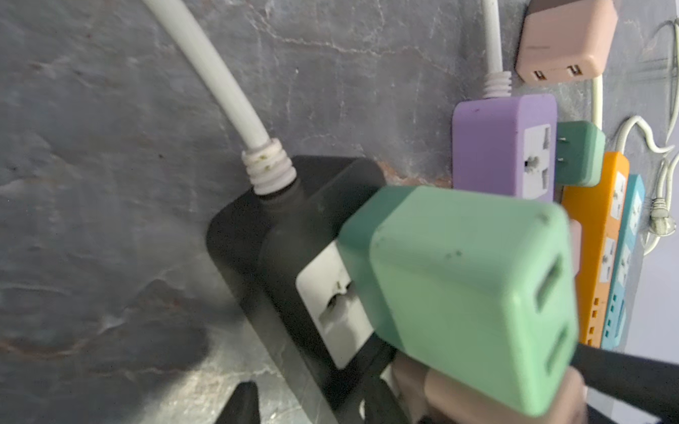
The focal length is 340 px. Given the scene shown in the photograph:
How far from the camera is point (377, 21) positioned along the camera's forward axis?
0.456ft

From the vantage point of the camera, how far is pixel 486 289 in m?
0.064

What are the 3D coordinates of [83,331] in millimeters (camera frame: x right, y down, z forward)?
(-65, 28, 81)

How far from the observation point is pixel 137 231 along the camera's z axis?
0.087 m

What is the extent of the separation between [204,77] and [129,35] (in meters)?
0.021

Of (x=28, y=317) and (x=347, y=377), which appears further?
(x=347, y=377)

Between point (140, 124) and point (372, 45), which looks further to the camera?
point (372, 45)

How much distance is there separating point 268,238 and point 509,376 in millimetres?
57

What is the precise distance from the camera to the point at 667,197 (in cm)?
61.5

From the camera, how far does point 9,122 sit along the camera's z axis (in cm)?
6.7

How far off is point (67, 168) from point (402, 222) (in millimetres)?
81

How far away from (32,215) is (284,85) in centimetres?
7.8

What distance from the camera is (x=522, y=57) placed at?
0.717 feet

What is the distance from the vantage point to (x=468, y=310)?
0.070 meters

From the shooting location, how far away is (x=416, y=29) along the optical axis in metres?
0.156

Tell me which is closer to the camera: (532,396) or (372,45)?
(532,396)

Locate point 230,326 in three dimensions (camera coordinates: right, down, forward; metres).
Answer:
(-0.036, 0.035, 0.109)
